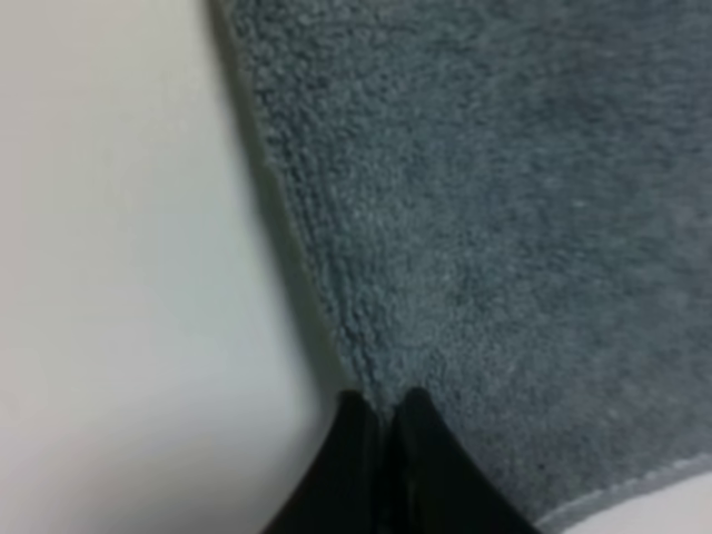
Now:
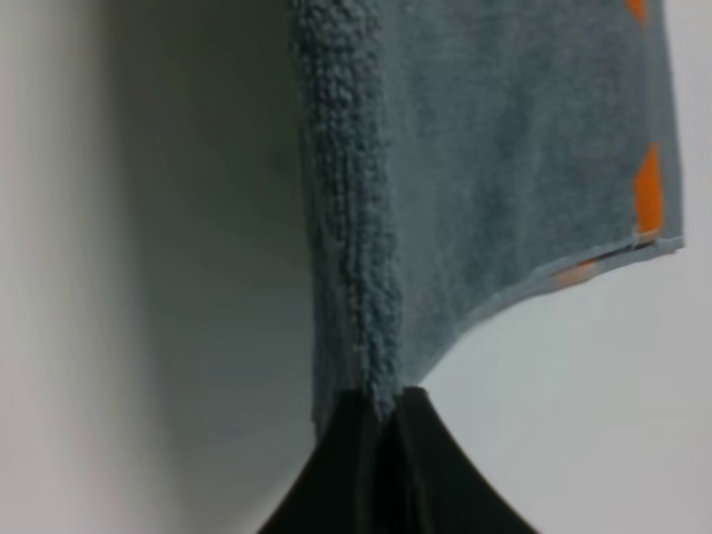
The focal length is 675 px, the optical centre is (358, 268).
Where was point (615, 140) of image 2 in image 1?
out of view
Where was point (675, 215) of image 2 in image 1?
out of view
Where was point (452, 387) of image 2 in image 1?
out of view
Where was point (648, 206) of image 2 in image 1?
out of view
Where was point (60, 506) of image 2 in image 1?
out of view
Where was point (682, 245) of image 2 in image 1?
out of view
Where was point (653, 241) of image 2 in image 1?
out of view
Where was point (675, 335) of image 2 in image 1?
out of view
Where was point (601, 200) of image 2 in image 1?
out of view
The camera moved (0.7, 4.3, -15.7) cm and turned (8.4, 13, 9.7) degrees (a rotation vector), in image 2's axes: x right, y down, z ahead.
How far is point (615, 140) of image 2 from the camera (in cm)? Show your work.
Same point in image 1: out of view, so can't triangulate
Estimated depth ≈ 34.3 cm
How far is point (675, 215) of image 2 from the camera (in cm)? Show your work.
Same point in image 1: out of view, so can't triangulate
Estimated depth ≈ 37.8 cm
